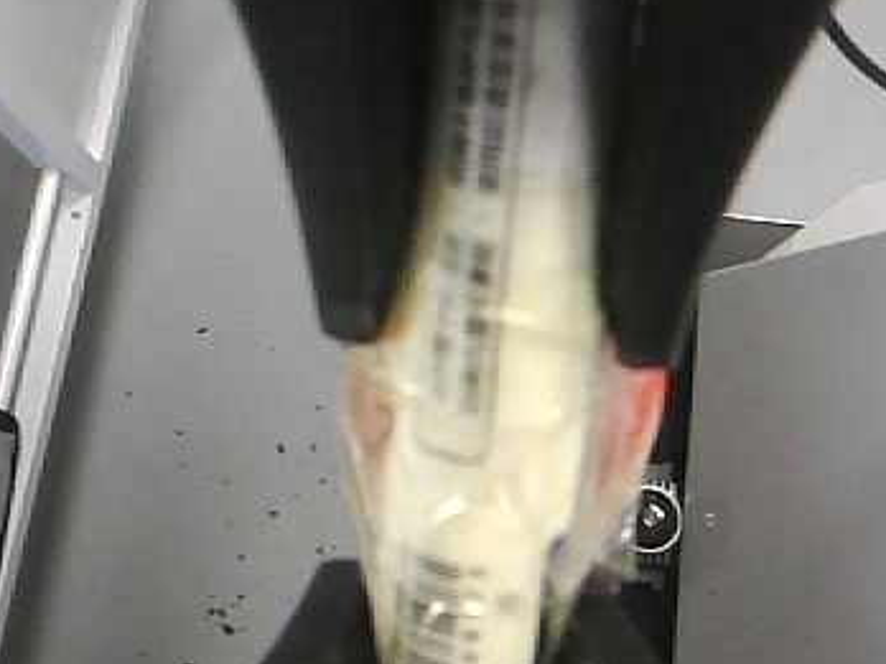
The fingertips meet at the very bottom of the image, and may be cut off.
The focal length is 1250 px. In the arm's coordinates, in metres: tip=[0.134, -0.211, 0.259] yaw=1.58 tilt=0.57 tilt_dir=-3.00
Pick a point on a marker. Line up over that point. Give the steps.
Marker: pixel (472, 479)
Spot straight below the gripper: (455, 657)
Error right in the image ≈ 0.002 m
Error up in the image ≈ 0.014 m
Image right, in the arm's axes = (cos(yaw), sin(yaw)) = (cos(1.58), sin(1.58)) = (-0.009, 1.000)
Image up, in the arm's axes = (-sin(yaw), cos(yaw)) = (-1.000, -0.009)
Move = error right × image right + error up × image up = 0.002 × (-0.009, 1.000) + 0.014 × (-1.000, -0.009) = (-0.014, 0.002) m
New position = tip + move = (0.134, -0.211) + (-0.014, 0.002) = (0.120, -0.209) m
Distance to move = √((-0.014)² + 0.002²) = 0.014 m
Already lined up (within 0.02 m)? 0.014 < 0.02, so yes
